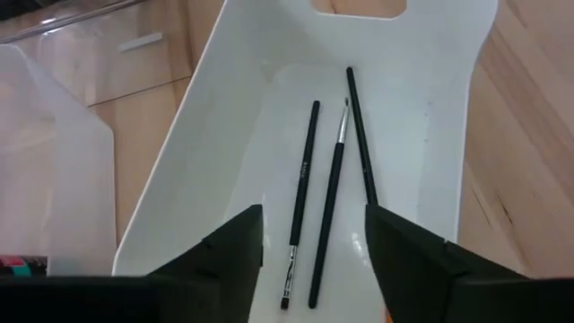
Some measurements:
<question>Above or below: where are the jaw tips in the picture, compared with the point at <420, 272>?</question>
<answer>In the picture, the jaw tips are above the point at <420, 272>.</answer>
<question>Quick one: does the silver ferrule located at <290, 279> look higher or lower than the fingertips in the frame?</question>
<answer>In the frame, the silver ferrule located at <290, 279> appears lower than the fingertips.</answer>
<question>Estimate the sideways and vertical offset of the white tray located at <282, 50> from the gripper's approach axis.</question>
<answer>To line the gripper up with the white tray located at <282, 50> in its own frame, it should move 1.6 cm to the left and 6.1 cm up.</answer>
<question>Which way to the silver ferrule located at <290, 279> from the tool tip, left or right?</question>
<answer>Left, as far as I can tell.</answer>
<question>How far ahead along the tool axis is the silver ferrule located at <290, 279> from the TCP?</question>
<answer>5.1 cm.</answer>
